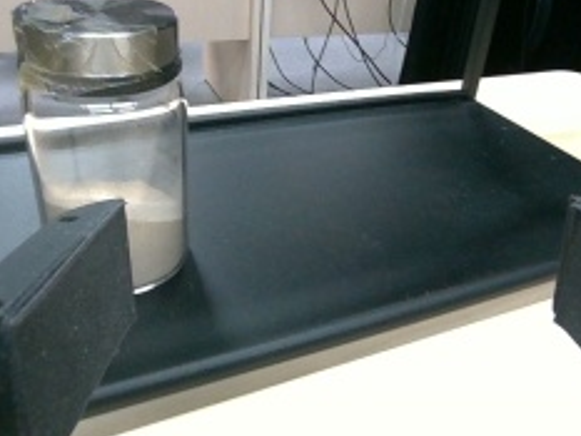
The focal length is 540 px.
Query: distance from camera to point <380, 180>, in cm?
Result: 31.5 cm
Query: How far is point <307, 310> from where the picture was taken, in cm?
Result: 22.5 cm
Query: Would you say point <258, 250> sits under 10 cm away from the camera?
Result: no
Query: Not the pixel distance, the real one: how far is point <320, 21> from point <342, 153>, in cm?
Result: 141.6 cm
Query: Can you tell if point <178, 367> is more than 10 cm away from the camera?
Result: yes
Query: I need to know which of point <320, 21> and point <502, 63> is farther from the camera.
Result: point <320, 21>
Query: Is point <342, 153> at less than 40 cm from the camera?
Result: yes
Query: How far apart, point to point, are point <178, 367> and point <502, 63>, in cm?
Result: 144.2 cm
